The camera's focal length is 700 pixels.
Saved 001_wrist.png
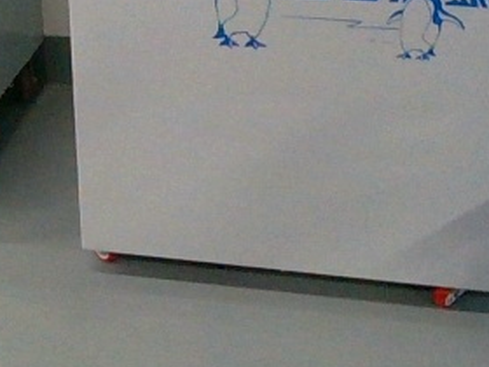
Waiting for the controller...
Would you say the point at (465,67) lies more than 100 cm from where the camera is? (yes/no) No
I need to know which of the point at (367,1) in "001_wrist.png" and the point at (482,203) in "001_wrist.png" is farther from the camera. The point at (482,203) in "001_wrist.png"
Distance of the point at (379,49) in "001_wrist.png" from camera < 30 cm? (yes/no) No
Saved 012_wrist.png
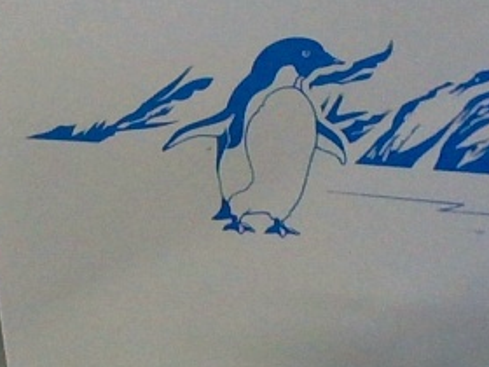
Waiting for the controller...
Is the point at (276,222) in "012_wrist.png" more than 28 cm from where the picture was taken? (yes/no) Yes
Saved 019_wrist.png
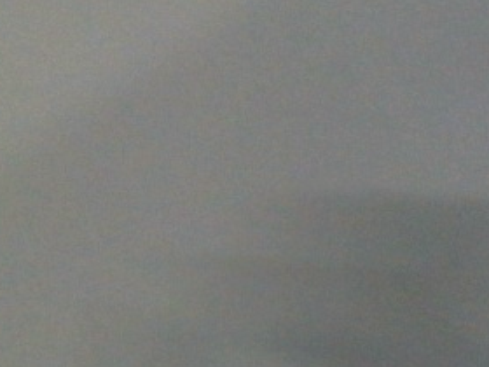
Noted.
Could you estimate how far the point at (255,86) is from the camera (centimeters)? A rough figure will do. ~16 cm
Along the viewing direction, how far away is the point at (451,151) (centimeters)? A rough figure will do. ~17 cm
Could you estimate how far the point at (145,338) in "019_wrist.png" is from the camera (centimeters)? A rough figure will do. ~20 cm
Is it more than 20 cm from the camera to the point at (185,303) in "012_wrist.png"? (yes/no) Yes
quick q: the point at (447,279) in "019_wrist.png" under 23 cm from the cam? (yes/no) Yes
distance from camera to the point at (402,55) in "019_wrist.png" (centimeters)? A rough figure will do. ~16 cm
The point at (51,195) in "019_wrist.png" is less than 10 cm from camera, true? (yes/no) No
